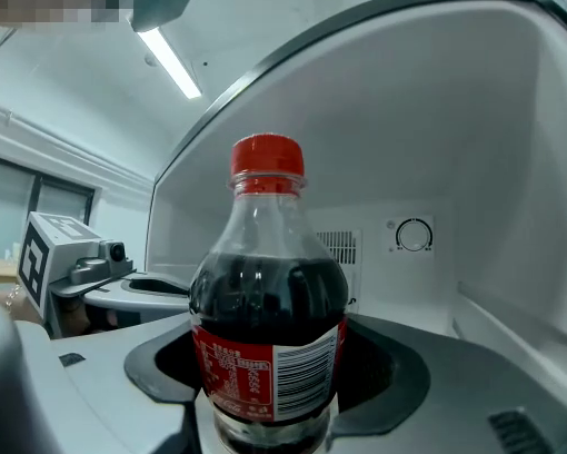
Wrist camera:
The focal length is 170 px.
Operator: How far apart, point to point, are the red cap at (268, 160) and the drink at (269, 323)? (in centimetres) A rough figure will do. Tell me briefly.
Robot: The distance separating the red cap at (268, 160) and the drink at (269, 323) is roughly 7 cm.
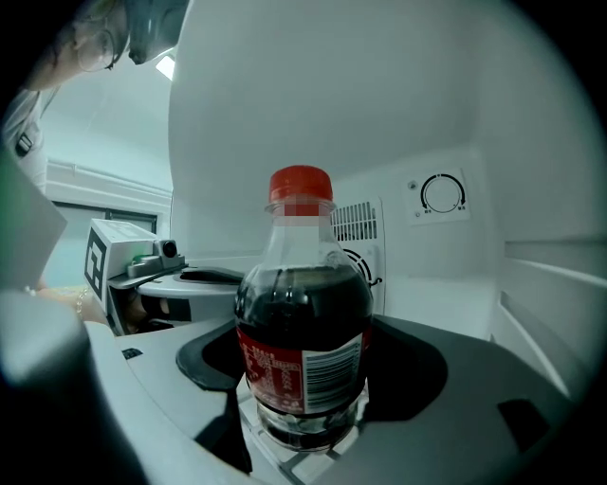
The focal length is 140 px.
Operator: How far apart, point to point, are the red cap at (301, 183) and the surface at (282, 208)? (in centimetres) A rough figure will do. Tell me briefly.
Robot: The distance separating the red cap at (301, 183) and the surface at (282, 208) is roughly 2 cm.
